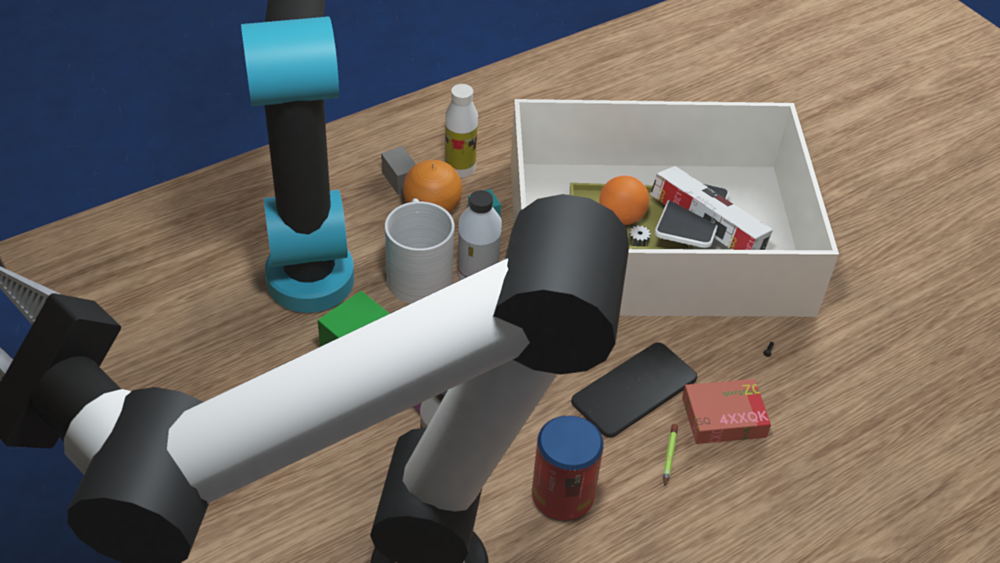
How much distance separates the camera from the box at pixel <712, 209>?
172 cm.
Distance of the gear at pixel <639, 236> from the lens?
174 cm.
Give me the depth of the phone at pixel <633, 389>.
158 cm.
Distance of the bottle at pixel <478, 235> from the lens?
162 cm.
